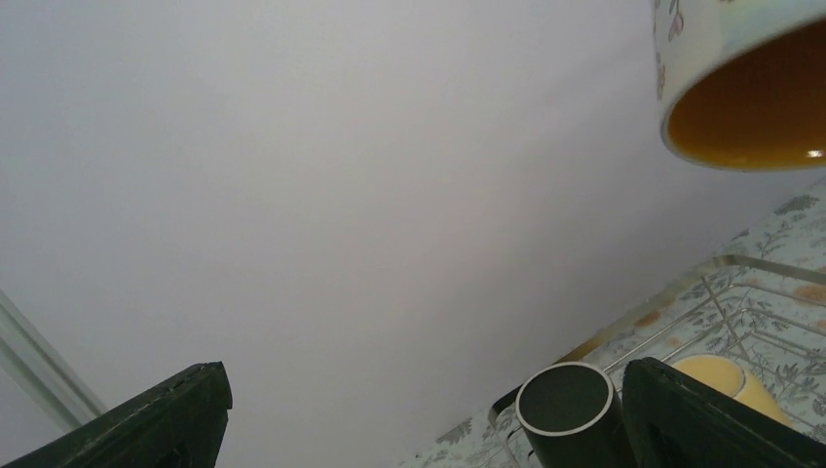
Does the mug at column 738, row 48 fall short of being as far from the camera as the cup at column 569, row 405?
Options: yes | no
-> yes
Suppose a sound pulse were emitted from the camera. Which would it hit sooner, the cup at column 569, row 405 or the mug at column 738, row 48?
Options: the cup | the mug
-> the mug
Moving the cup at column 569, row 405 away from the photo's centre by pulling: which side is the puller on, left or right?
Options: right | left
-> right
If this photo were flipped vertically, which side would the cup at column 569, row 405 be on, right or left?
Options: left | right
-> right
